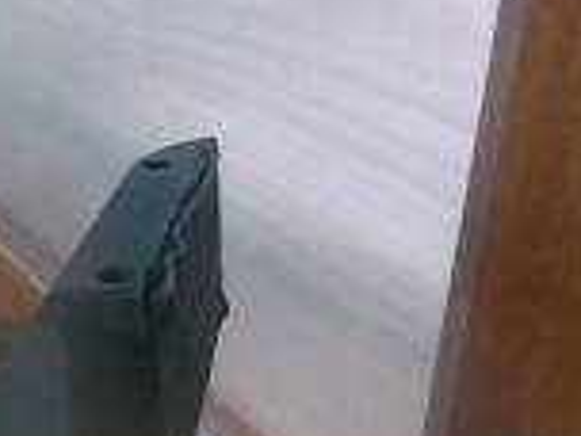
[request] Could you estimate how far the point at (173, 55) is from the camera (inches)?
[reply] Approx. 4.6 inches
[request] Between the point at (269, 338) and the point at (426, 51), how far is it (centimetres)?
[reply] Approx. 4.3 centimetres
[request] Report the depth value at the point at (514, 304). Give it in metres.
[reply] Approx. 0.074 metres
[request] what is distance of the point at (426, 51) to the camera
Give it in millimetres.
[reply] Approx. 81 millimetres
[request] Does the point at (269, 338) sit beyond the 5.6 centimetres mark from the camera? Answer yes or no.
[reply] Yes
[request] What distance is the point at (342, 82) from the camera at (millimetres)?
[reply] Approx. 90 millimetres
